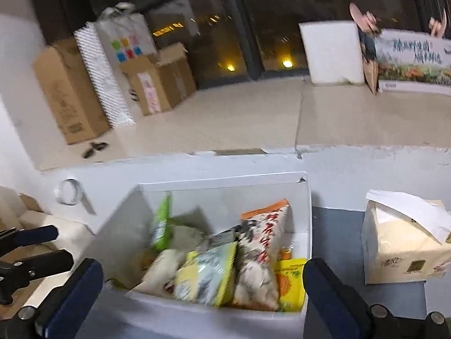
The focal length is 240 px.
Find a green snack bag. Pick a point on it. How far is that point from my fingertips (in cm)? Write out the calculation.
Where the fingertips would meet: at (202, 258), depth ≈ 12.9 cm
Green snack bag: at (160, 239), depth ≈ 32.2 cm
Forward = object depth − fingertip depth = 32.2 − 12.9 = 19.3 cm
Right of the fingertips ≈ -5.5 cm
Down from the fingertips ≈ 2.9 cm
Total distance = √(forward² + right² + down²) = √(19.3² + (-5.5)² + 2.9²) = 20.3 cm
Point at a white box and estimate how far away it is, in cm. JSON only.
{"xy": [212, 205], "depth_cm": 38.2}
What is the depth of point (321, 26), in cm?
45.9
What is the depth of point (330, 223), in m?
0.354
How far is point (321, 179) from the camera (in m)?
0.354
